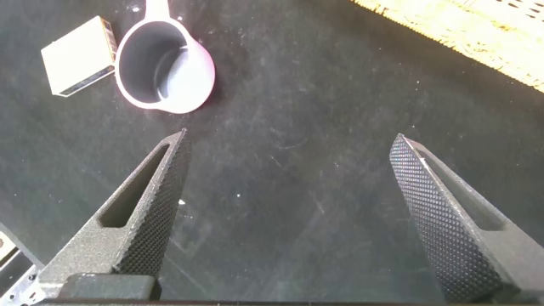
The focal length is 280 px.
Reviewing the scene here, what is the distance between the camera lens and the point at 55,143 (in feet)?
1.18

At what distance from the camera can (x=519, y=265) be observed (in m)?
0.07

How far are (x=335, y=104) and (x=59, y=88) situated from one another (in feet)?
1.10

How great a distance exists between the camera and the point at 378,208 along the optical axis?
256mm

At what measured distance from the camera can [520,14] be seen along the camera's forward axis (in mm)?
173

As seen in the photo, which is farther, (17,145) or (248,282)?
(17,145)

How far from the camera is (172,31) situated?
0.915ft

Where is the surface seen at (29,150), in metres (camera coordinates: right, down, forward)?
(-0.327, -0.007, 0.371)

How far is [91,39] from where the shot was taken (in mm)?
328

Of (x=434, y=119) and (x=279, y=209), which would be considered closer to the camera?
(x=434, y=119)

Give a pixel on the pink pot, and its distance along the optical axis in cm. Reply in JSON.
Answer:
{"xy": [166, 68], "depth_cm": 31.9}

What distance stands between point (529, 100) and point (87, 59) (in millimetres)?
452

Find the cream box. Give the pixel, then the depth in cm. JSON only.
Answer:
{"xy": [78, 55], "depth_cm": 33.2}

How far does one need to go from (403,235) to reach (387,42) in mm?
180

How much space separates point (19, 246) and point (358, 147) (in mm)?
465

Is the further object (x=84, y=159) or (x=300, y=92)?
(x=84, y=159)

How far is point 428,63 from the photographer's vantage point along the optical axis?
0.807 feet

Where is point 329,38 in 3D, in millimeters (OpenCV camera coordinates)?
(58, -115, 271)

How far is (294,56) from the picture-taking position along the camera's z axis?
280 mm
